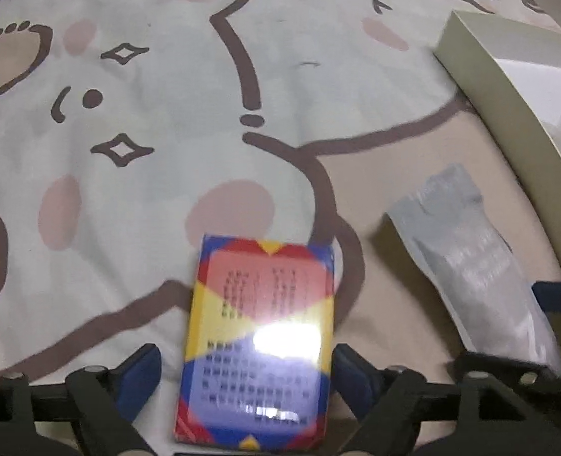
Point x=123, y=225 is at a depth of 18.1 cm.
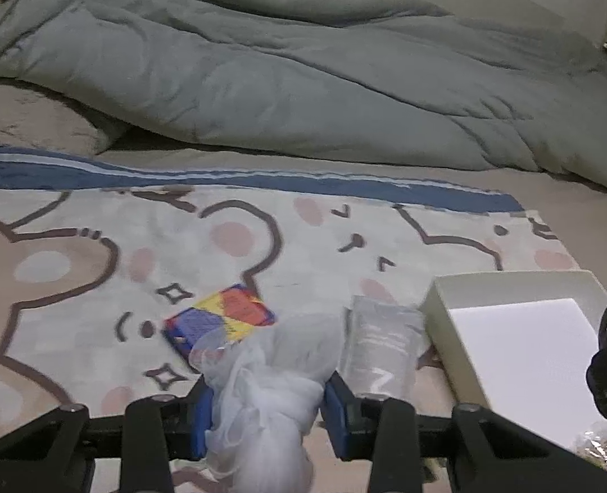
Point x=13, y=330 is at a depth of 32.7 cm.
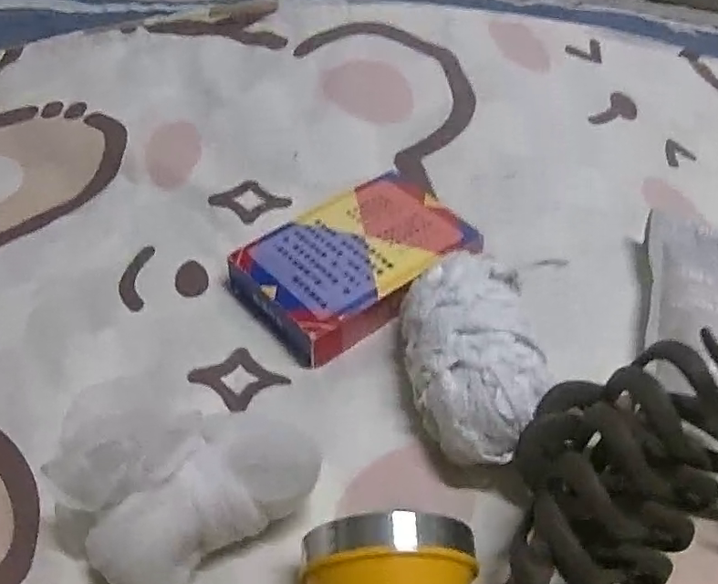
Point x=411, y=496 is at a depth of 21.7 cm.
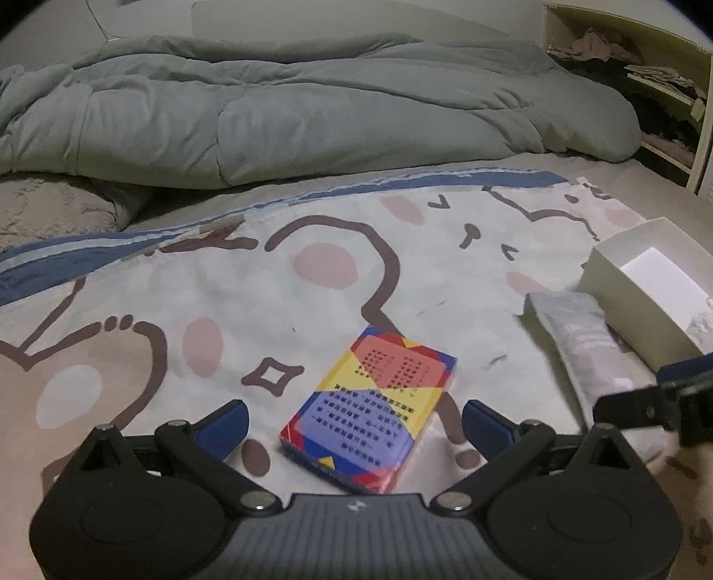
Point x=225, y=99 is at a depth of 37.7 cm.
